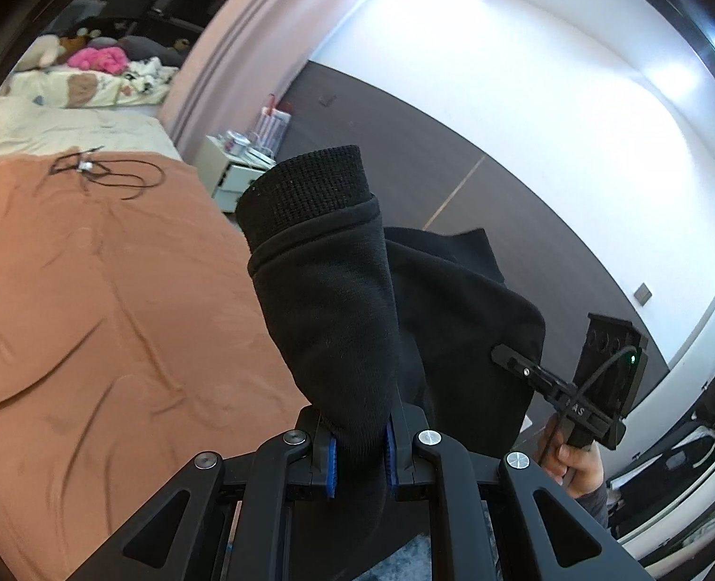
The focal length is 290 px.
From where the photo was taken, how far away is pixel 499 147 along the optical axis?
1052 millimetres

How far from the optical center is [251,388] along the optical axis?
42.4 centimetres

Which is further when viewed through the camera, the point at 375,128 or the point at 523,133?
the point at 375,128

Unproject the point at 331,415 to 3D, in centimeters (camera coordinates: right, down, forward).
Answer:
(-0.8, 3.9, 8.3)

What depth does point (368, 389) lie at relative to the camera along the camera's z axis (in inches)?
3.28

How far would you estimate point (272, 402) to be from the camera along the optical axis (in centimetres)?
42.8

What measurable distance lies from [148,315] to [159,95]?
4.633ft

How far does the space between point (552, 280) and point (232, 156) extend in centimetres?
159.6

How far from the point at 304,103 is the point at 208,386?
1674 mm

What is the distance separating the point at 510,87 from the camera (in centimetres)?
96.9

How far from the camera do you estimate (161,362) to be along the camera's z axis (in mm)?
344

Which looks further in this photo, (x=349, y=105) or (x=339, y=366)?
(x=349, y=105)

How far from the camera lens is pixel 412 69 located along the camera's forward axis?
118.3 centimetres

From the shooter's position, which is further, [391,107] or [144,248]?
[391,107]

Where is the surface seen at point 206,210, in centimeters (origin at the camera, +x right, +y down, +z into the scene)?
(-39.8, -21.6, 67.5)

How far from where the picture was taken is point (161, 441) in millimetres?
265

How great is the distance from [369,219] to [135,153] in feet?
3.368

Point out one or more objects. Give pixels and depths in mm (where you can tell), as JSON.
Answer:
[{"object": "orange bedspread", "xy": [97, 308]}, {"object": "ribbed cuff", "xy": [305, 190], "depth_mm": 79}, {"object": "black knit garment", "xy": [329, 318], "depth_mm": 83}, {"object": "black cable", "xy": [107, 174]}]
